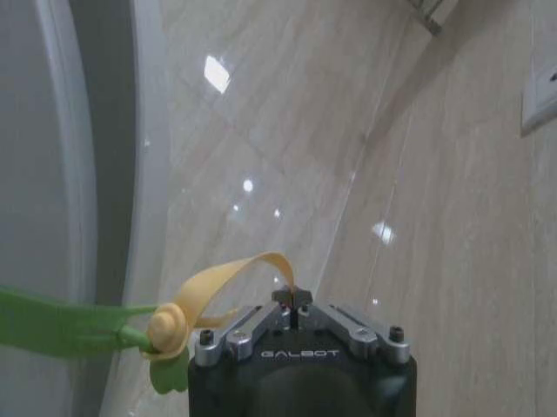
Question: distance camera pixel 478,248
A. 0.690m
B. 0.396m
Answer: B.

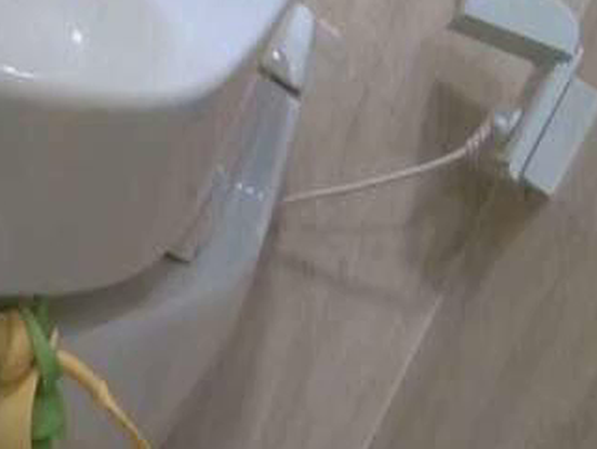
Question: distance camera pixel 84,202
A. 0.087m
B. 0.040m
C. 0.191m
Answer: C.

